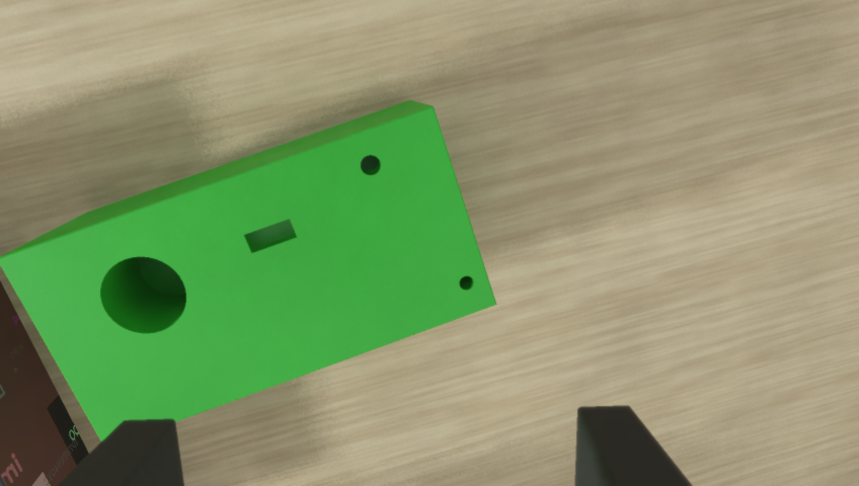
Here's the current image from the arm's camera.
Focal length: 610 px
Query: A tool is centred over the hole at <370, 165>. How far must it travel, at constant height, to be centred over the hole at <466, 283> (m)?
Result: 0.05 m.
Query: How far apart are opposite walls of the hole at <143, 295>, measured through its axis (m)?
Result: 0.03 m.
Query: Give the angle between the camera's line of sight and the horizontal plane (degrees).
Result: 73°.
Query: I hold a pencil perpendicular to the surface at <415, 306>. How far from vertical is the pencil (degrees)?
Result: 0°.
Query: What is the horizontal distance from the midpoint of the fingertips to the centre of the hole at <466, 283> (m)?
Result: 0.04 m.
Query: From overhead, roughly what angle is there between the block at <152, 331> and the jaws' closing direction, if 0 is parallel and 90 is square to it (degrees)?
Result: 17°.
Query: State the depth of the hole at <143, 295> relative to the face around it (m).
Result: 0.04 m.
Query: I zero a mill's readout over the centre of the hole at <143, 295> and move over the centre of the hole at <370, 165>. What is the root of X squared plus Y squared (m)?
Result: 0.09 m.
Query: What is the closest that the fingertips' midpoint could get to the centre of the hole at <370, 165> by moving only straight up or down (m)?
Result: 0.04 m.
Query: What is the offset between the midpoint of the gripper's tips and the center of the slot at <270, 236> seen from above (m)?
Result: 0.04 m.
